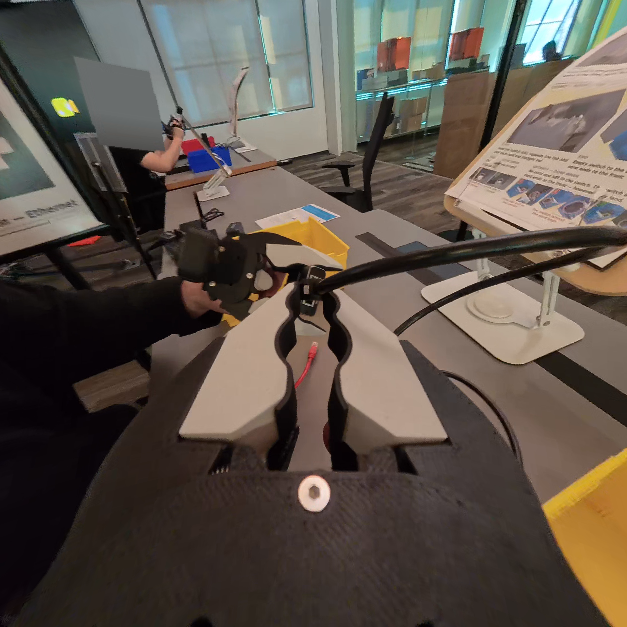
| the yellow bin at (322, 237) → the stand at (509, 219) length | 14.7 inches |
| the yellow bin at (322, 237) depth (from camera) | 25.1 inches |
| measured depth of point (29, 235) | 18.2 inches |
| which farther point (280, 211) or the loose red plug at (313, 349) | Point (280, 211) |
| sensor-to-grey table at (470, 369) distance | 15.9 inches |
